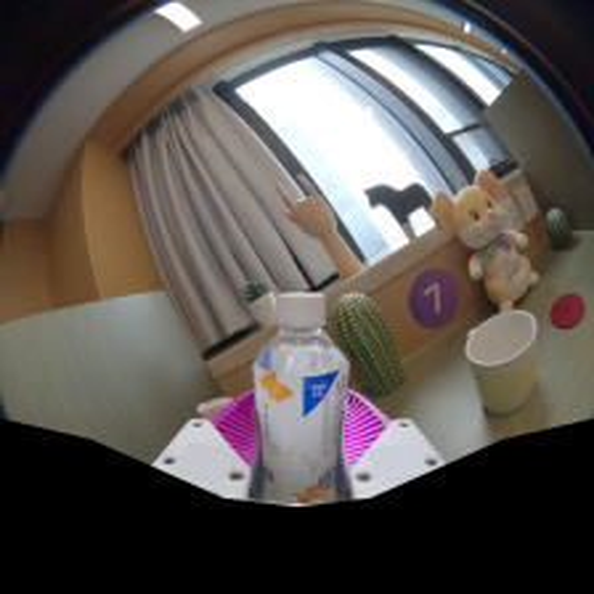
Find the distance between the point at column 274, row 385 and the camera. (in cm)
Depth: 9.9 centimeters.
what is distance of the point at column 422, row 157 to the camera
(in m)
Its depth is about 0.924 meters.
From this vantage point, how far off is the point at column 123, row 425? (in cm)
Somewhere near 21.9 centimeters.
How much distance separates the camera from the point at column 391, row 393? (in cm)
Its depth is about 35.0 centimeters.
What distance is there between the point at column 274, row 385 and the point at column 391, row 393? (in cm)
Around 32.8 centimeters, point to point.
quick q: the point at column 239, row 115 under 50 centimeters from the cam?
No.
